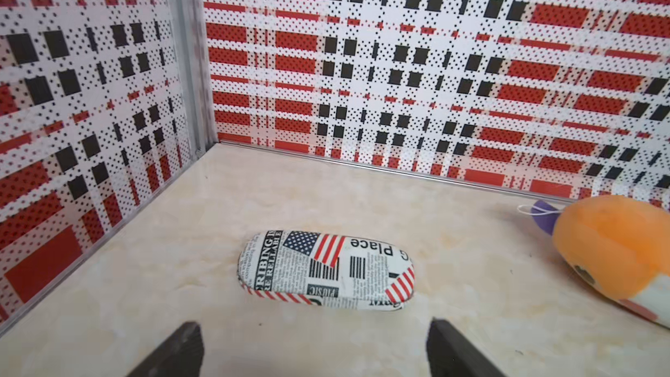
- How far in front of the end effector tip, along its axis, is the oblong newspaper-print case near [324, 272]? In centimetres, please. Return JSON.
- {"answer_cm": 12.1}
